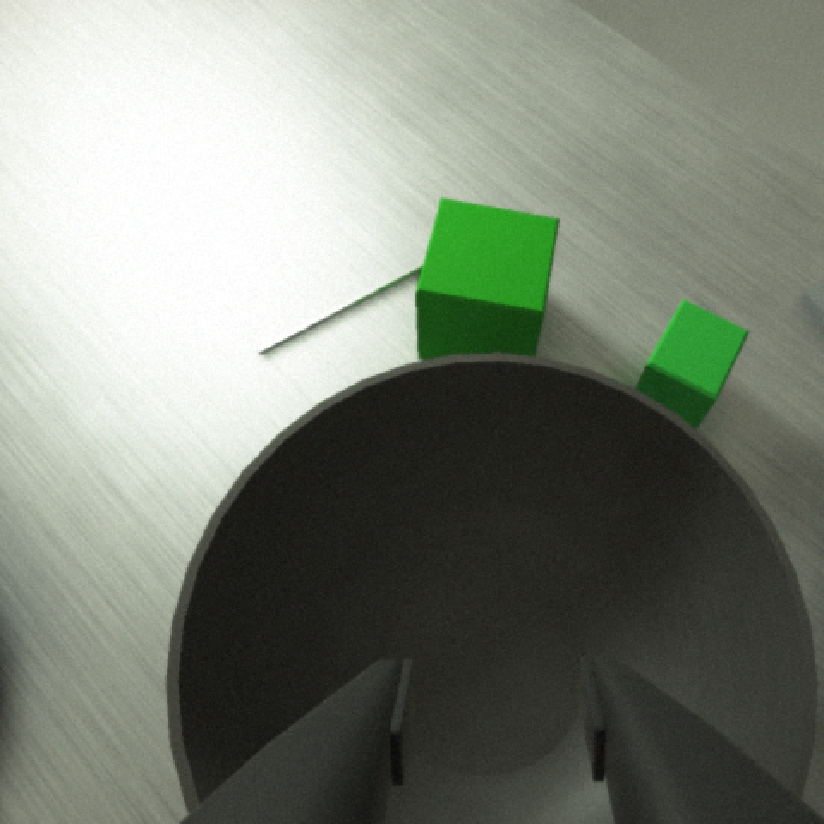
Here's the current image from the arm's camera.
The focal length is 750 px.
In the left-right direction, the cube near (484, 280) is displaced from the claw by 0.3 cm left.
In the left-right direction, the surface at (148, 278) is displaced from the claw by 14.9 cm left.
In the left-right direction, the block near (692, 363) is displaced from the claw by 7.5 cm right.
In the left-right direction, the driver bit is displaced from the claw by 6.6 cm left.
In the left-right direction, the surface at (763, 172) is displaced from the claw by 13.9 cm right.
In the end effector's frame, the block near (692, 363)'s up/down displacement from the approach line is 1.7 cm up.
